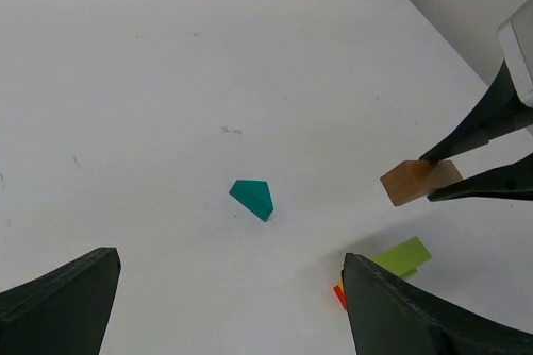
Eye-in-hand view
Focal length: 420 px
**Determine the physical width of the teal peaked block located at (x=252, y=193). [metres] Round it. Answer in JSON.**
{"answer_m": 0.03}

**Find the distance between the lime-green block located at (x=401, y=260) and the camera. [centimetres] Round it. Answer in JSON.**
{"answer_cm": 38}

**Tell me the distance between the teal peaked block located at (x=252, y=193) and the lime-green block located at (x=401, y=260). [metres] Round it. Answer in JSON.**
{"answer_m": 0.15}

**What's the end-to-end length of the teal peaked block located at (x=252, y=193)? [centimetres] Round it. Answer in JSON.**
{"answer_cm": 5}

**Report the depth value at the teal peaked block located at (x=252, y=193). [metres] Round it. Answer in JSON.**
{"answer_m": 0.41}

